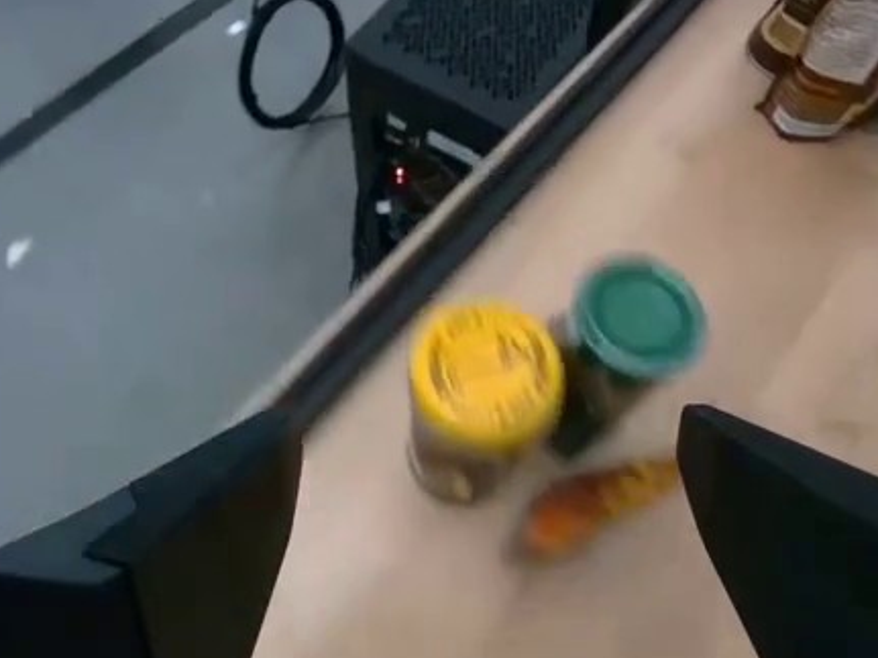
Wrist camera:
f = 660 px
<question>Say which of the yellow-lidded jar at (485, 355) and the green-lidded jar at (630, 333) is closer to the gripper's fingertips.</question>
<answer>The yellow-lidded jar</answer>
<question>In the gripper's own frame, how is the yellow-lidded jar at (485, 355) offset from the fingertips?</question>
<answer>Right by 7 mm, down by 23 mm, forward by 97 mm</answer>
